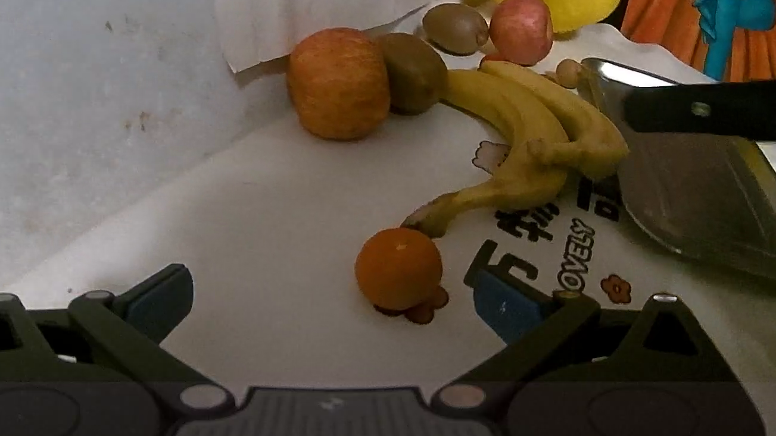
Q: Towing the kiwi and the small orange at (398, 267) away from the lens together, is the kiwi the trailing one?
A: no
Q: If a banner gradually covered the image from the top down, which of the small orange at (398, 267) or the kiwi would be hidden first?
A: the kiwi
